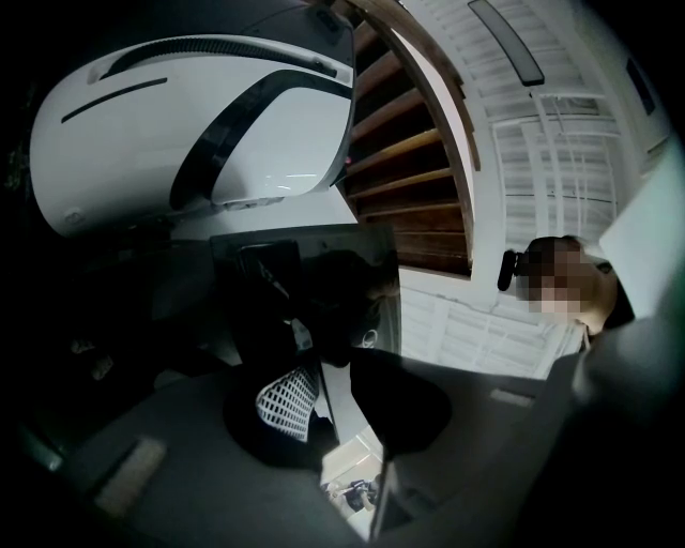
How much greater is the camera distance to the point at (413, 313) than to the point at (280, 149)? Tell me briefly.
About 204.5cm.
the depth at the point at (308, 150)? Answer in a sentence.
That's 34.0cm.
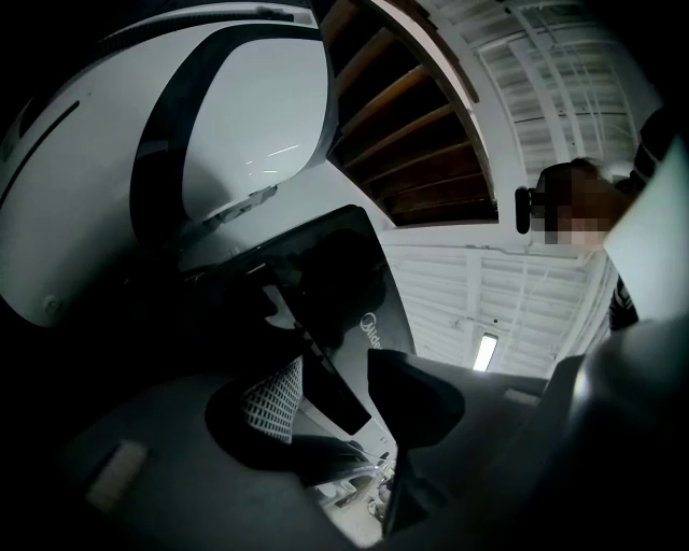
How much greater is the camera distance to the point at (329, 179) than to the point at (262, 199)? Tell me briefly.
About 57.5cm.
the depth at the lit strip lamp at pixel (483, 351)? Answer in a sentence.
That's 165.6cm.
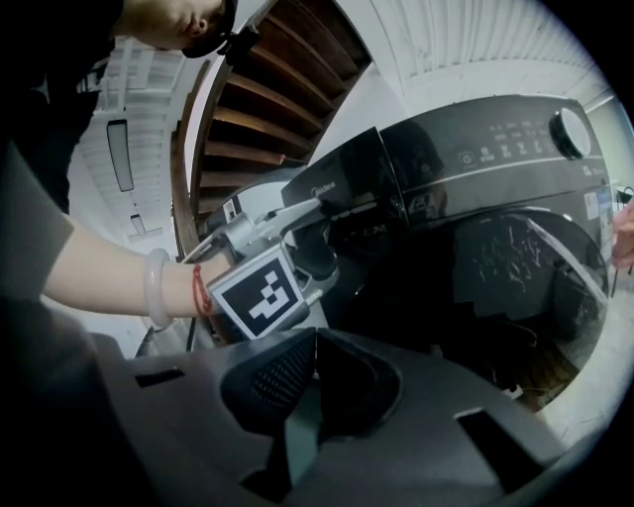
How much greater is the camera distance to the point at (230, 254) than to the point at (256, 270)? Tell me briefly.
About 3.4cm.
the depth at the detergent drawer at pixel (362, 181)? Answer in a sentence.
That's 18.3cm.
